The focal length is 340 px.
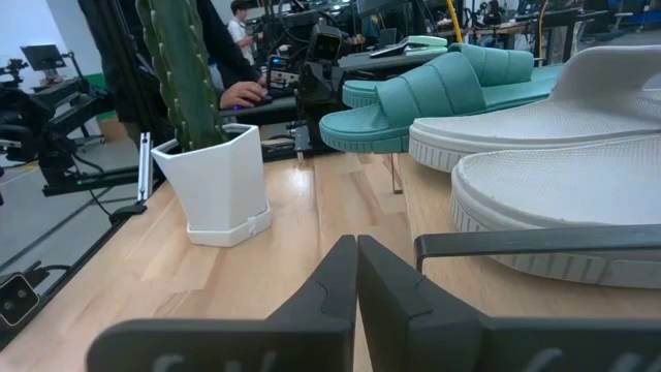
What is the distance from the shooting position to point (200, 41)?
15.74 inches

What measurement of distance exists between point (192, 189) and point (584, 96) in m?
0.408

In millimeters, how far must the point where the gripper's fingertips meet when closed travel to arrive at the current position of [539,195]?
82

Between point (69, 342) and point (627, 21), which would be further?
point (627, 21)

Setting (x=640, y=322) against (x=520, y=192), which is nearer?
(x=640, y=322)

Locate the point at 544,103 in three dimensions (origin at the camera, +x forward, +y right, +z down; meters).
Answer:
(0.254, 0.166, -0.065)

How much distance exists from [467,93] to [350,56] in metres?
1.000

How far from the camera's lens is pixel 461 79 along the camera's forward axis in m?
0.258

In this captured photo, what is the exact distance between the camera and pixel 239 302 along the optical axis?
359mm

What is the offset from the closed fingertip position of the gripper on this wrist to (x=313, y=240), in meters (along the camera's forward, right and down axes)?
(0.341, -0.030, 0.050)

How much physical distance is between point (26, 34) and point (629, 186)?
18.844 feet

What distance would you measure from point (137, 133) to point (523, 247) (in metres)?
0.829

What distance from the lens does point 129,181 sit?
773 mm

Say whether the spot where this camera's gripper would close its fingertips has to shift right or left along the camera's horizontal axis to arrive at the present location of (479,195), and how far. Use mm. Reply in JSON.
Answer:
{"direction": "right", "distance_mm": 52}

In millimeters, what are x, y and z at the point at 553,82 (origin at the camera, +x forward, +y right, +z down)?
(311, 212, -100)

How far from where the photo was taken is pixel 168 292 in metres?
0.390

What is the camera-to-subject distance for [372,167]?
2.136ft

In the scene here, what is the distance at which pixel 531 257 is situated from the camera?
0.124 meters

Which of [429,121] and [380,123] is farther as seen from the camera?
[380,123]

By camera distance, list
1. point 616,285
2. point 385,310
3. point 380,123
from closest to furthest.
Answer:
1. point 385,310
2. point 616,285
3. point 380,123

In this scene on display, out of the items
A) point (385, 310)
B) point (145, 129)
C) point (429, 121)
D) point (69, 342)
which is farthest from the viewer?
point (145, 129)

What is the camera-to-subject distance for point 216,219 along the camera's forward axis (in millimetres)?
448

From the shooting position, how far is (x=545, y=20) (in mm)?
4226

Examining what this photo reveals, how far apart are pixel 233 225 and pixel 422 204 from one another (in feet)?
1.045

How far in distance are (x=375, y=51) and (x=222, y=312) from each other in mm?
1100

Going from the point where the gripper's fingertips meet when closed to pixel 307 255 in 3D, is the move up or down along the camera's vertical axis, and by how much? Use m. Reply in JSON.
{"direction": "down", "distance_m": 0.065}

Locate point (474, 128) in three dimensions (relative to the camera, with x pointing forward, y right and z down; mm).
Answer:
(206, 91, -37)
